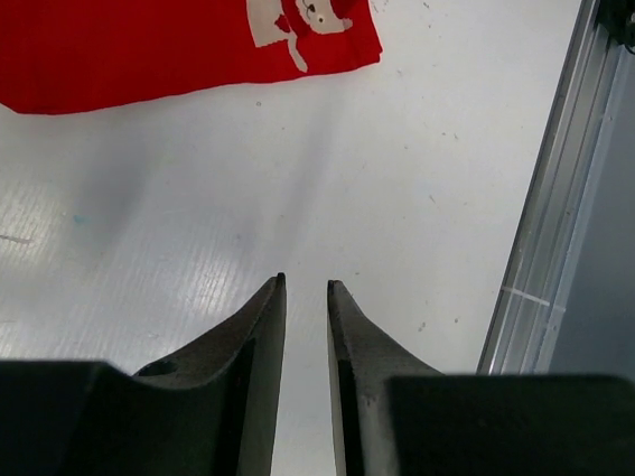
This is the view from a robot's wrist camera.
Give me the range from the camera to the point at (x=74, y=44).
A. 11 centimetres
B. 23 centimetres
B
Give me the range from the camera to the point at (x=114, y=141).
A. 25 centimetres
B. 44 centimetres
C. 80 centimetres
D. 143 centimetres
A
Give me the range from the camera to the point at (x=239, y=474).
A. 7 centimetres
B. 4 centimetres
A
Give me the range from the camera to the point at (x=54, y=221).
A. 37 centimetres
B. 15 centimetres
C. 24 centimetres
D. 10 centimetres
C
Give me the range from the camera to the point at (x=531, y=84).
A. 42 centimetres
B. 23 centimetres
C. 132 centimetres
D. 74 centimetres
A
Give me the range from the camera to the point at (x=61, y=328).
A. 82 centimetres
B. 55 centimetres
C. 24 centimetres
D. 36 centimetres
C
How much distance separates the camera from the point at (x=132, y=328)?
A. 38 centimetres
B. 26 centimetres
B
